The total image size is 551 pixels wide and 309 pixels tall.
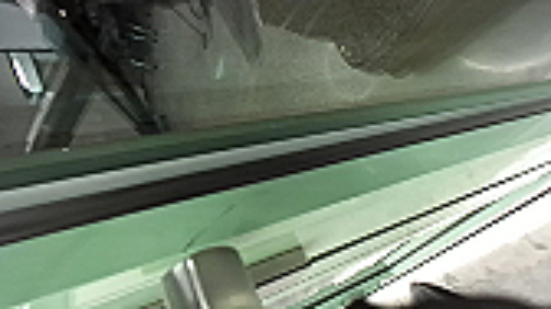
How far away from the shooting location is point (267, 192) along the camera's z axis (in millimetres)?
167

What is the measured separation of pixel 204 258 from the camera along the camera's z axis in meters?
0.15

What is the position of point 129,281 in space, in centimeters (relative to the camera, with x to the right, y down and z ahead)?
(-7.7, 6.7, 15.7)

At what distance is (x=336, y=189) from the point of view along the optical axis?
0.18 metres

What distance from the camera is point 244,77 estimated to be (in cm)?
22.1

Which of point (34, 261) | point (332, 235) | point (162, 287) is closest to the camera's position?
point (34, 261)

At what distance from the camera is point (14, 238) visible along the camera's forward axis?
0.389 ft

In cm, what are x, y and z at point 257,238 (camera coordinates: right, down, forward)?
(-1.1, 5.4, 19.1)

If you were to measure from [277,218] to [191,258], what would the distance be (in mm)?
54

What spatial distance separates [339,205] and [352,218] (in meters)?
0.04

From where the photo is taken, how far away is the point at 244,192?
16.0 centimetres

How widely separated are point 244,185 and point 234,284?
4.9 cm

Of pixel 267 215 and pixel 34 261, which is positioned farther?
pixel 267 215

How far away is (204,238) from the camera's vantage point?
0.17 m

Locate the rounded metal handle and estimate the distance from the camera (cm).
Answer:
(214, 281), 14.3 cm

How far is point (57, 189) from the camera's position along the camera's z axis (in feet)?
0.45

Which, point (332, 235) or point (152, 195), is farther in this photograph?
point (332, 235)
